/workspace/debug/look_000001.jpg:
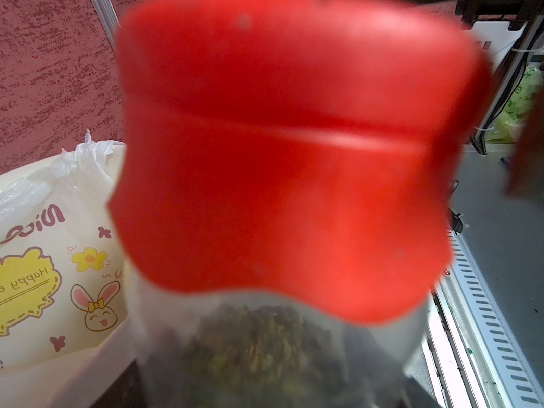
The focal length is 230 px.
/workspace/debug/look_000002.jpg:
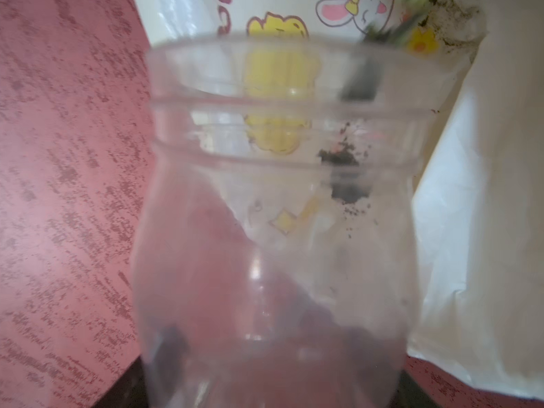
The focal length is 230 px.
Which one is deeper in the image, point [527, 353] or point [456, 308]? point [456, 308]
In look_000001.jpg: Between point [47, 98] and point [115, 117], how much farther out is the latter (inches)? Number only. 7.1
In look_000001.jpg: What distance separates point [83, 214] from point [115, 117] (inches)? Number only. 19.8
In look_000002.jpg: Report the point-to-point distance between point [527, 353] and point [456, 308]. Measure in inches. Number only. 0.9
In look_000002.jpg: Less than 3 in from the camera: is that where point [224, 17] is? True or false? False.
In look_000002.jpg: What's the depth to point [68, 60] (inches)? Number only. 11.8
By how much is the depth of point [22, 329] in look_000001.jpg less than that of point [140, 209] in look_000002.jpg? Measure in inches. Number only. 7.0
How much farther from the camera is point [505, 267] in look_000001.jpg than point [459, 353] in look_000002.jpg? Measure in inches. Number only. 13.9
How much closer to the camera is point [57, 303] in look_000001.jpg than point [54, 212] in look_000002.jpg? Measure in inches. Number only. 2.7
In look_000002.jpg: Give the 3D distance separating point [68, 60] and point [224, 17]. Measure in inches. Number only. 11.1
